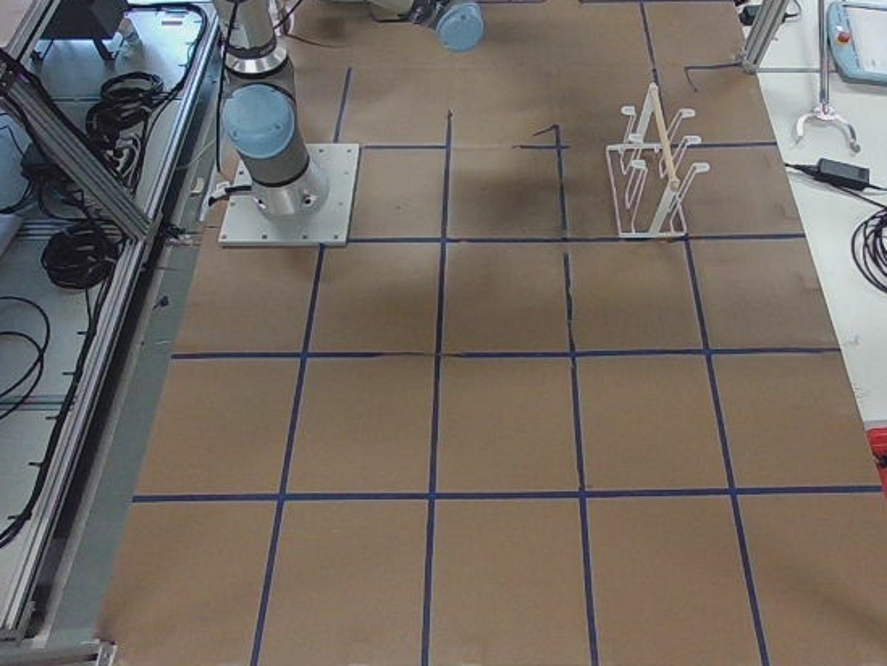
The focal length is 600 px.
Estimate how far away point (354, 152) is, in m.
1.276
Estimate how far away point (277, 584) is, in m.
0.884
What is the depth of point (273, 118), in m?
1.026
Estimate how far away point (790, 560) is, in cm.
89.4
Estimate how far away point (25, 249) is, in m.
1.952
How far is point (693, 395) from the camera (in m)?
1.021
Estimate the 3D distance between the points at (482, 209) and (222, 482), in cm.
67.2
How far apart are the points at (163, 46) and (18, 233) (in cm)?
94.4
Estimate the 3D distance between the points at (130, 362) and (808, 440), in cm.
193.4
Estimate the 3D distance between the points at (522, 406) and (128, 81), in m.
2.193
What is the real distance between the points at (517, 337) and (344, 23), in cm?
94.5
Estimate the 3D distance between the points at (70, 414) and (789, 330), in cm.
186.5
